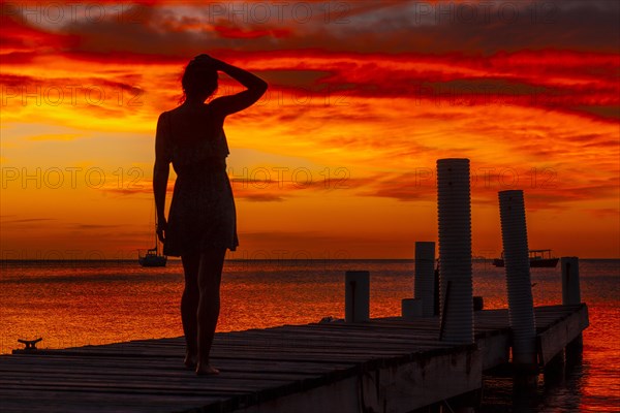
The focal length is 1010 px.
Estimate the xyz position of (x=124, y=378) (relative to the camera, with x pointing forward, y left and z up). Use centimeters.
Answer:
(817, 150, -139)

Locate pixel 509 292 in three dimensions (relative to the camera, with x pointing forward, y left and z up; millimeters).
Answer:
(15094, -2988, -1289)

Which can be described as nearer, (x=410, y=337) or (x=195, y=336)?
(x=195, y=336)

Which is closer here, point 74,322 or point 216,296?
point 216,296

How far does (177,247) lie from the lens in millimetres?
7875

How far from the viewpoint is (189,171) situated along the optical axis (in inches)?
312

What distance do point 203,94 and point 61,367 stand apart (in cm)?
289

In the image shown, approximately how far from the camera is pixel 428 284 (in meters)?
19.4

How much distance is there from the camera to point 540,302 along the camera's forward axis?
7688cm

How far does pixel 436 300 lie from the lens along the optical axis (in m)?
19.7

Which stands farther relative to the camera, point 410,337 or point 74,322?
point 74,322

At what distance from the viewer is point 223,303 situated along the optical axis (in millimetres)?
79750

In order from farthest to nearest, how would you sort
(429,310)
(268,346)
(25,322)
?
(25,322) → (429,310) → (268,346)

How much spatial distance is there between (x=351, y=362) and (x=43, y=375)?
2.74 metres

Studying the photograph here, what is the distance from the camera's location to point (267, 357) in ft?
32.0

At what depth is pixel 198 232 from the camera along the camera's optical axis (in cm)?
782

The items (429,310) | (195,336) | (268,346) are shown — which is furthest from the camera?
(429,310)

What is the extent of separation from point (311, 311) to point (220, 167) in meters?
61.5

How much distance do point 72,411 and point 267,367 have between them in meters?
2.73

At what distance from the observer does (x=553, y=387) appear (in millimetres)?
20953

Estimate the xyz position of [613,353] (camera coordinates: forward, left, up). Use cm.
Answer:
(3195, -959, -466)

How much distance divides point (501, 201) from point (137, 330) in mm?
39972

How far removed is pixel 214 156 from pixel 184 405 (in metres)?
2.11
